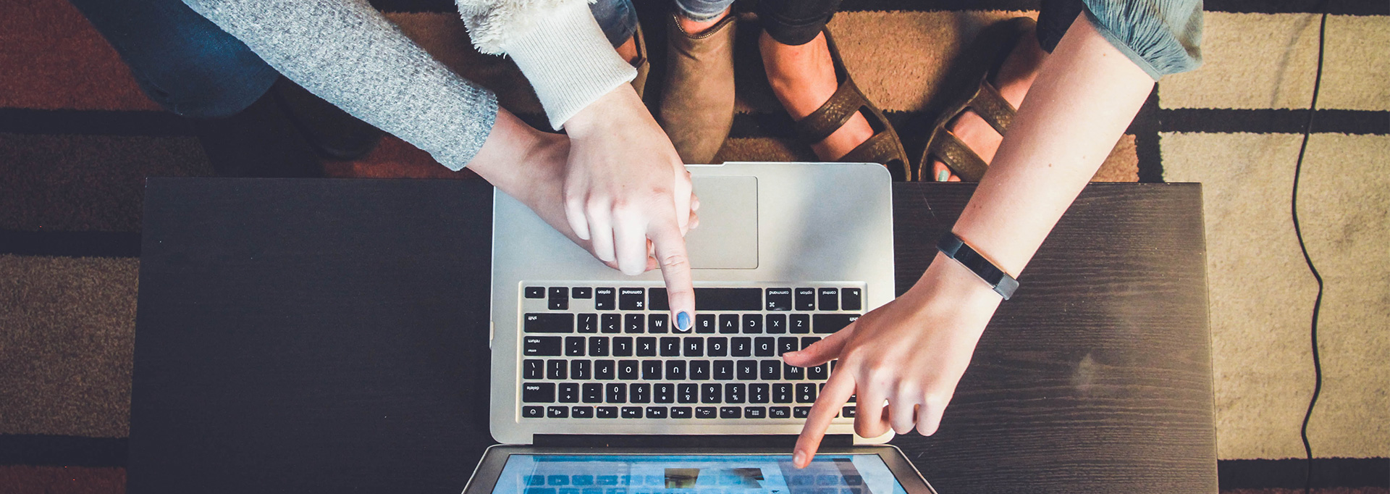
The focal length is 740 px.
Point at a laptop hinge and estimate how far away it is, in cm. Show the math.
Location: (681, 440)
Edges: (534, 440), (853, 440)
Apparent size = 853 - 534 = 319 px
Real size ≈ 23.6 cm
Distance = focal length · real size / apparent size = 740 · 23.6 / 319 = 54.7 cm
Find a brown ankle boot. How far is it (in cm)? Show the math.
Location: (699, 89)
Edges: (693, 161), (706, 30)
Apparent size = √((706 - 693)² + (161 - 30)²) = 132 px
Real size ≈ 14.8 cm
Distance = focal length · real size / apparent size = 740 · 14.8 / 132 = 83.0 cm
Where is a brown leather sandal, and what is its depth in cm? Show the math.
Location: (977, 105)
Edges: (933, 179), (1019, 17)
Apparent size = √((1019 - 933)² + (179 - 17)²) = 183 px
Real size ≈ 21.2 cm
Distance = focal length · real size / apparent size = 740 · 21.2 / 183 = 85.7 cm
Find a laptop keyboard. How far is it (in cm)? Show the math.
Location: (672, 361)
Edges: (521, 358), (858, 316)
Apparent size = √((858 - 521)² + (358 - 316)²) = 340 px
Real size ≈ 24.9 cm
Distance = focal length · real size / apparent size = 740 · 24.9 / 340 = 54.2 cm
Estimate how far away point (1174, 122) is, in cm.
93.5
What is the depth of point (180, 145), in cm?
92.4
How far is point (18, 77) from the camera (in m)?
0.922
